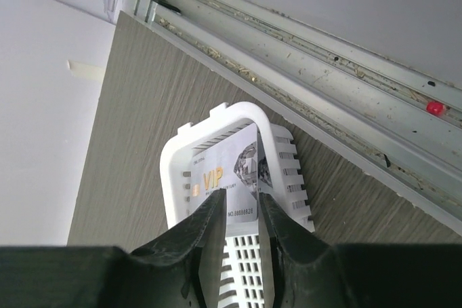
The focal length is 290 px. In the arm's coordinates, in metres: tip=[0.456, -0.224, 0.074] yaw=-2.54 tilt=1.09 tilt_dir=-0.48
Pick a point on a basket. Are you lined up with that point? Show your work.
Basket: at (240, 306)
Where the gripper would land if it went straight down: (297, 191)
Offset right in the picture ≈ -0.052 m
Offset up in the picture ≈ -0.092 m
Picture right, in the arm's axes = (cos(yaw), sin(yaw)) = (cos(-2.54), sin(-2.54)) = (-0.824, -0.566)
Picture up, in the arm's axes = (-sin(yaw), cos(yaw)) = (0.566, -0.824)
Move = offset right * picture right + offset up * picture up = -0.052 * (-0.824, -0.566) + (-0.092) * (0.566, -0.824) = (-0.009, 0.105) m
New position = tip + move = (0.456, -0.224) + (-0.009, 0.105) = (0.447, -0.119) m
Distance to move = sqrt((-0.009)^2 + 0.105^2) = 0.105 m
Lined up (within 0.02 m)? 0.105 >= 0.02, so no
